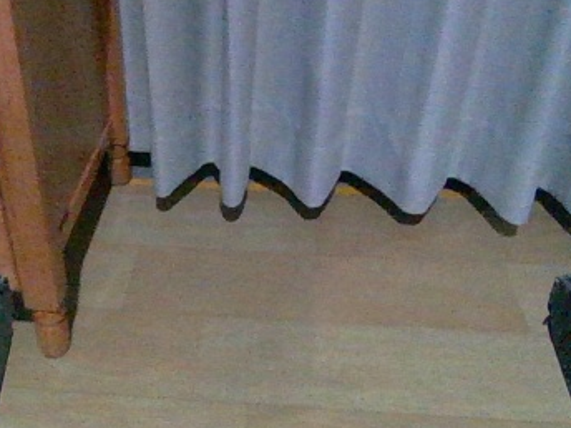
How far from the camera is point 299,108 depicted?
917 millimetres

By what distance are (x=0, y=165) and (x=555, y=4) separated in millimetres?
652

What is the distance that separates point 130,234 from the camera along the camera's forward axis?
0.956 m

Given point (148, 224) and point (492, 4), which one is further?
point (148, 224)

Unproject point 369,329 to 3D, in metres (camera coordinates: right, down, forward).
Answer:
(0.100, 0.140, 0.841)

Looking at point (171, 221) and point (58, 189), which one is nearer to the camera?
point (58, 189)

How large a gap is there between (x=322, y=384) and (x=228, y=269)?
0.720 ft

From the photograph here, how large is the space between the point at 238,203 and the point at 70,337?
1.083 feet

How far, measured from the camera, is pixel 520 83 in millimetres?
871

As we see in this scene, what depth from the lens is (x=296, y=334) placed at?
2.705 feet

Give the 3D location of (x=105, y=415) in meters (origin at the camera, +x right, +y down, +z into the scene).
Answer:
(-0.193, 0.214, 0.708)

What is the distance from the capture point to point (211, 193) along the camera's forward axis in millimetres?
1052

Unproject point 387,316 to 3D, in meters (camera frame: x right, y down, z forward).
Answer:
(0.126, 0.127, 0.862)

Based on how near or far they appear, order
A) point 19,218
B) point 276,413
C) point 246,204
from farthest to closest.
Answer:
point 246,204 > point 276,413 > point 19,218

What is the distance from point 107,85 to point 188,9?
0.517ft

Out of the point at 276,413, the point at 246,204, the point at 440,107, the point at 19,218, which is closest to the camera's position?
the point at 19,218

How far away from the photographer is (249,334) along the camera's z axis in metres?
0.819

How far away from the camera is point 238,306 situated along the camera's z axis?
85.7 centimetres

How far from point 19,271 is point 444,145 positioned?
1.857 ft

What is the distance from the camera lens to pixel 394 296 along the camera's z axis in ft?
2.923

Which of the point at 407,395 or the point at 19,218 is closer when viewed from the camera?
the point at 19,218

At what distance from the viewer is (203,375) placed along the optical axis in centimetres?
76.4

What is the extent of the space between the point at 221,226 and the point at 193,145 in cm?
12.8
